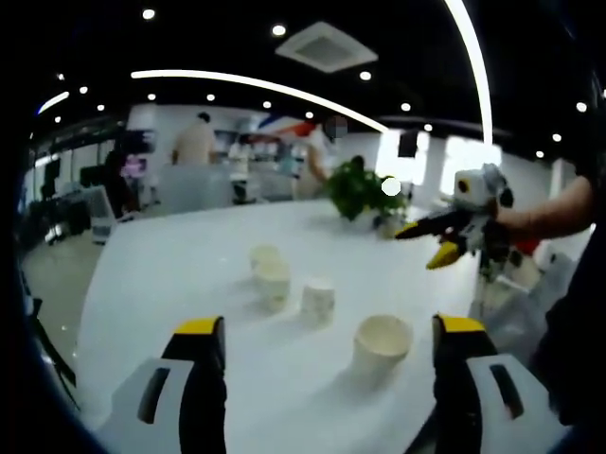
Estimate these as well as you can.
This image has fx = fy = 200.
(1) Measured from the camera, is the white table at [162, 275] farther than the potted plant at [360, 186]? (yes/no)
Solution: no
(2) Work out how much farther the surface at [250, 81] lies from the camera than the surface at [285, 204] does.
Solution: 132.0 centimeters
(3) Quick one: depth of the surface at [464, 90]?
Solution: 224.5 centimeters
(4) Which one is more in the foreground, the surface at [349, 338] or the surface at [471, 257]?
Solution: the surface at [349, 338]
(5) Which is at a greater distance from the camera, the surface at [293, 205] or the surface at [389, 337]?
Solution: the surface at [293, 205]
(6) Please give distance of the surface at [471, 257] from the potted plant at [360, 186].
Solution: 61.6 centimeters
